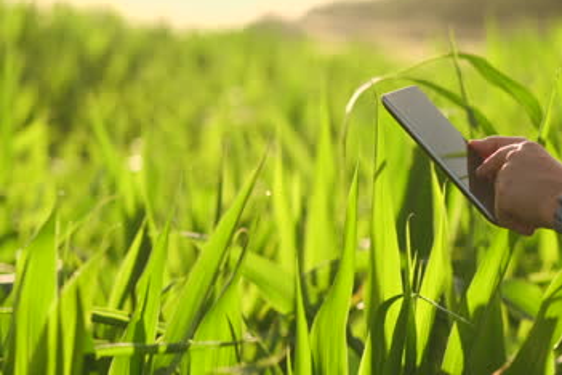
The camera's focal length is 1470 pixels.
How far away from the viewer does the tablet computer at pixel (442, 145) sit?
5.8 ft.
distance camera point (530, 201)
5.3 ft.
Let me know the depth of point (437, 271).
6.3 ft.
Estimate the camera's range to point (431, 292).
6.4 ft.
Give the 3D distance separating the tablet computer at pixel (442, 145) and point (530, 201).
0.6 ft.
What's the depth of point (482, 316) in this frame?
6.3 ft.
